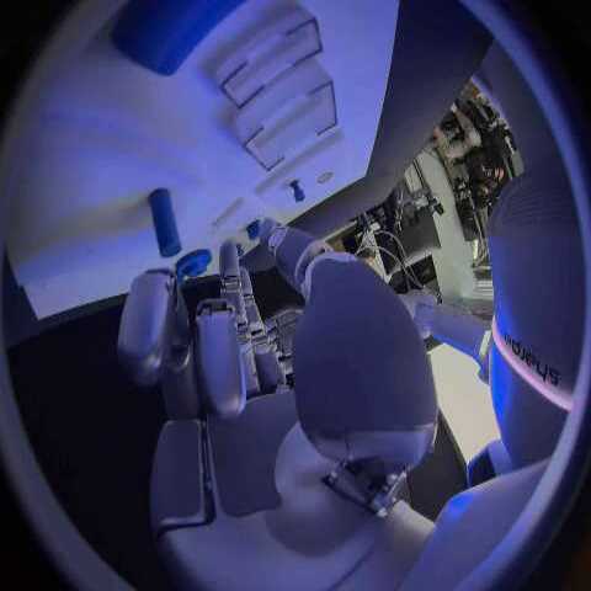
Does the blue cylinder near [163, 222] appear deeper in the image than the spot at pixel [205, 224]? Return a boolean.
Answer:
False
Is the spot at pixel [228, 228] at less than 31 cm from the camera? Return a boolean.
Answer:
True
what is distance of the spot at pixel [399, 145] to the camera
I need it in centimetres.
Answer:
20.3 cm
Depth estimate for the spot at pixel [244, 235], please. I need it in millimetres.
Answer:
269 mm
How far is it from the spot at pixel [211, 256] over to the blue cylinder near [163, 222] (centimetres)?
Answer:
18.4 cm
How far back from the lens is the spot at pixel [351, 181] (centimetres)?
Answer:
27.2 cm
